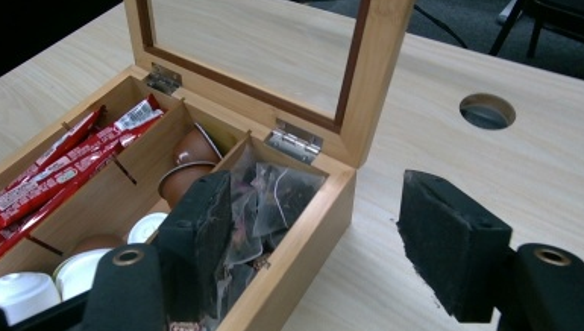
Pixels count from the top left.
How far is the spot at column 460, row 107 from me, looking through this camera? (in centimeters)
around 33.5 cm
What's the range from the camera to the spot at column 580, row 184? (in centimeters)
around 26.8 cm
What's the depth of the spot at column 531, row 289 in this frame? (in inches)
around 2.3 in
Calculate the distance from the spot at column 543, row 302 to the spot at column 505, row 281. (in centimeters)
around 1.5 cm
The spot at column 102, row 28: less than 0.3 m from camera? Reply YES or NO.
NO
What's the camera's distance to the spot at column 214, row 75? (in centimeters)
around 25.1 cm
